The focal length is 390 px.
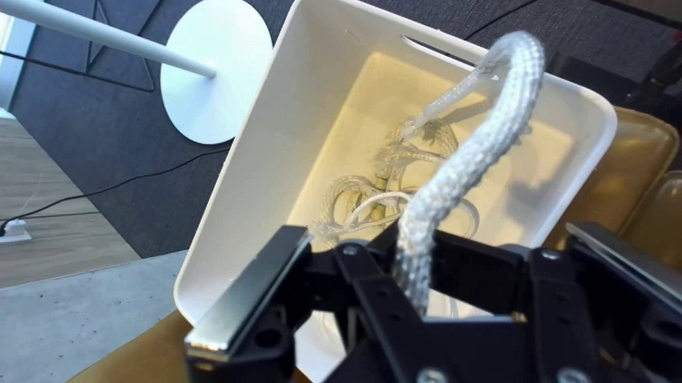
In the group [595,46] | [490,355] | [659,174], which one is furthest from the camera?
[595,46]

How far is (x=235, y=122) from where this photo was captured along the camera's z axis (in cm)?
151.6

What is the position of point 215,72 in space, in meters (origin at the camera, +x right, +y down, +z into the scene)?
(-0.490, -0.471, 1.536)

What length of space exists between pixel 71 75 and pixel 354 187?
6.973ft

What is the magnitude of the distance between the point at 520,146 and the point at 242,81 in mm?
1262

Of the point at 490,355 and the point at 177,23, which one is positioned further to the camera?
the point at 177,23

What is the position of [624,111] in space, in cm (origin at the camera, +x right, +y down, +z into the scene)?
(28.3, -8.0, 39.0)

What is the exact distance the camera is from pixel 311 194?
54.1 cm

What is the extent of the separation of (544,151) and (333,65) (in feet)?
0.83

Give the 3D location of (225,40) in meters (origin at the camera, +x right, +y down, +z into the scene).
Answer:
(-0.444, -0.584, 1.508)

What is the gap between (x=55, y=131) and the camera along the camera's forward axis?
6.795ft

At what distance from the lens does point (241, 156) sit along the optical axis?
1.377 ft

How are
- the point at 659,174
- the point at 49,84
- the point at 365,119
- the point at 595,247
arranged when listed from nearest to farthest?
the point at 595,247
the point at 659,174
the point at 365,119
the point at 49,84

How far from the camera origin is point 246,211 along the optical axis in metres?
0.48

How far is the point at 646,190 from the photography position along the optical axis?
1.242 ft

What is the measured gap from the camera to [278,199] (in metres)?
0.52

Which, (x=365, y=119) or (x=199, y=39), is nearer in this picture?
(x=365, y=119)

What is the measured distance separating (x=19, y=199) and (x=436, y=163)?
1.97 m

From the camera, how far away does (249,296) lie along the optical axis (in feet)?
0.34

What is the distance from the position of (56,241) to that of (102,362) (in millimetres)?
1480

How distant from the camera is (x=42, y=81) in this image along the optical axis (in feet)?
6.96

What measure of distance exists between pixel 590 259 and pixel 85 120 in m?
2.30

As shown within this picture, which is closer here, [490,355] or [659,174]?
[490,355]
